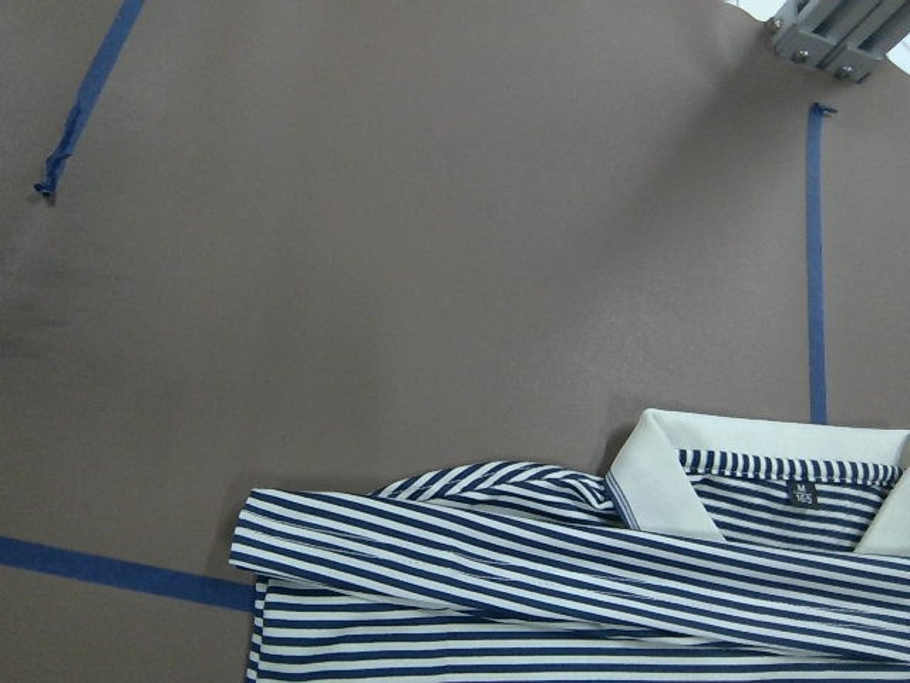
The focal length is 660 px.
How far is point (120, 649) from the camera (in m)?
0.249
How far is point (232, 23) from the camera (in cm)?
35.3
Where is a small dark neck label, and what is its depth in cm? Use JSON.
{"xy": [804, 494], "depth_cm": 32.2}
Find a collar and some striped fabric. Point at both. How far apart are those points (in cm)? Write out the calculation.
Collar: at (656, 498), depth ≈ 30.1 cm
Striped fabric: at (744, 490), depth ≈ 31.7 cm
Gap across the image ≈ 4.7 cm
Depth gap = 31.7 - 30.1 = 1.6 cm
Distance = √(gap across the image² + depth gap²) = √(4.7² + 1.6²) = 5.0 cm
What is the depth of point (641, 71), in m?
0.401
